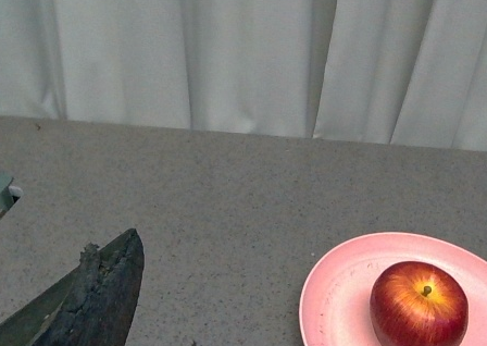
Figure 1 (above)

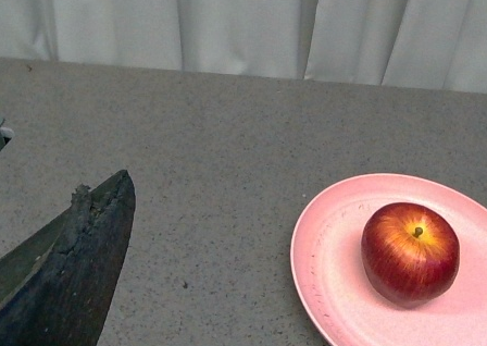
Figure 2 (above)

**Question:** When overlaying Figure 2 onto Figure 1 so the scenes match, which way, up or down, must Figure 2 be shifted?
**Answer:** down

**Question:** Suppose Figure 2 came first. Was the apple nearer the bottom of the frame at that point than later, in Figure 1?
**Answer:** no

